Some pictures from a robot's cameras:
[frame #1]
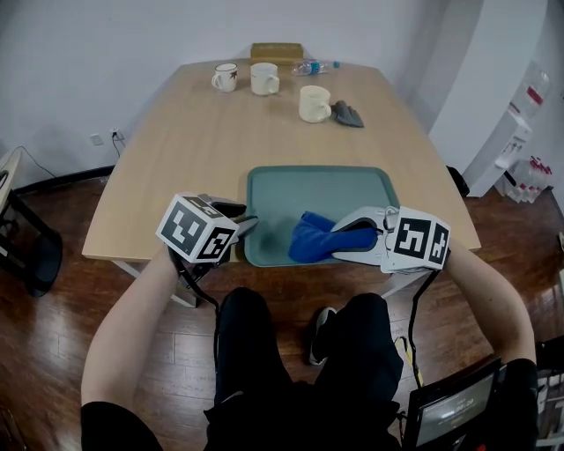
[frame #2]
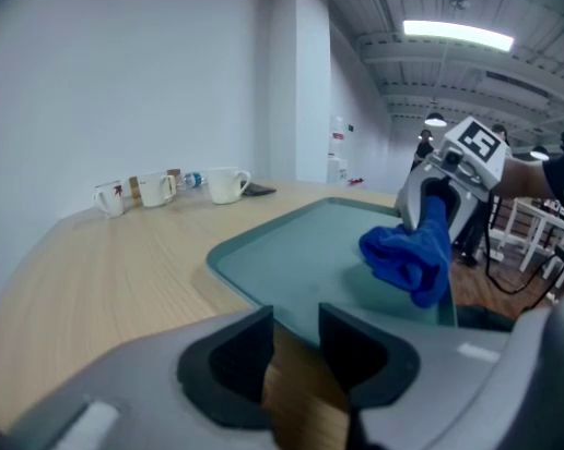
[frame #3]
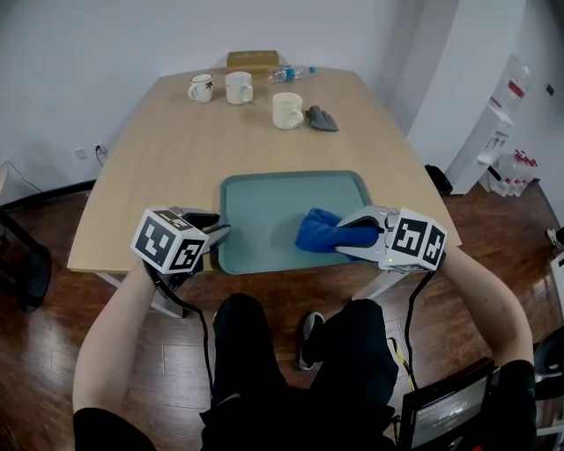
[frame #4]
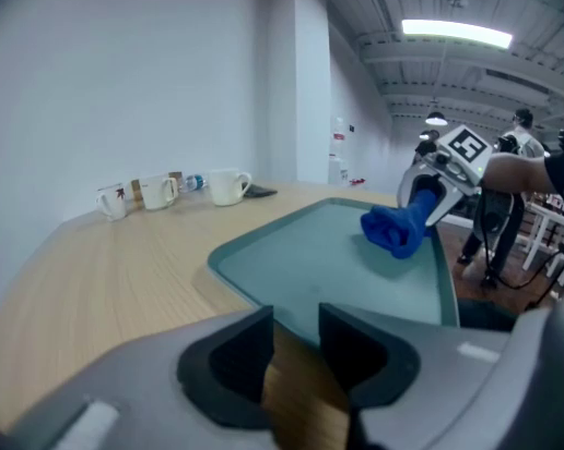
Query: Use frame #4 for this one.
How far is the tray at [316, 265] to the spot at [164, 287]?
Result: 6.6 inches
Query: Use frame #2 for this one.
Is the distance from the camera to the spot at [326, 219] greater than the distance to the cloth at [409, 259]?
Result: Yes
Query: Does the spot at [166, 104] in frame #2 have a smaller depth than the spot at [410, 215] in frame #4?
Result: No
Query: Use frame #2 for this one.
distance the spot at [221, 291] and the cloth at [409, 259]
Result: 6.8 inches
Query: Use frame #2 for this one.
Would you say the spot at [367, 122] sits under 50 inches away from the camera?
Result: No
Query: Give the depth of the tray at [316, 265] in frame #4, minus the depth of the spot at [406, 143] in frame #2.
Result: -131.8 inches
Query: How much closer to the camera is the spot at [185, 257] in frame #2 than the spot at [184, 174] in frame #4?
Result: 23.7 inches
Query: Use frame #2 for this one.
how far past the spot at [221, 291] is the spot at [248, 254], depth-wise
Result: 2.1 inches
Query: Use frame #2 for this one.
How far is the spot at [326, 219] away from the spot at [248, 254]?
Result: 6.7 inches
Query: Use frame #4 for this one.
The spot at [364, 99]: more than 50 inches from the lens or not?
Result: Yes
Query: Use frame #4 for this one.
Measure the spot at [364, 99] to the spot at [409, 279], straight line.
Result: 131.4 inches
